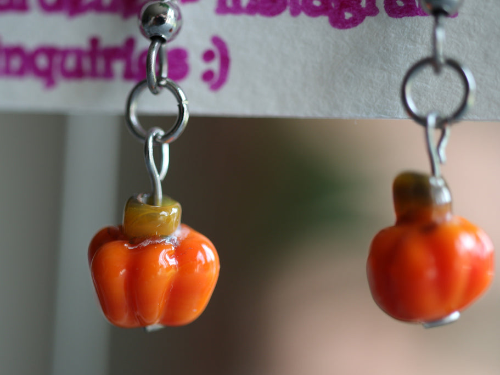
Tell me how far it is between the orange glass pumpkin bead located at (428,256) and the metal loop located at (153,164).
~26 millimeters

The orange glass pumpkin bead located at (428,256) — how wide is it in reality?
~11 millimeters

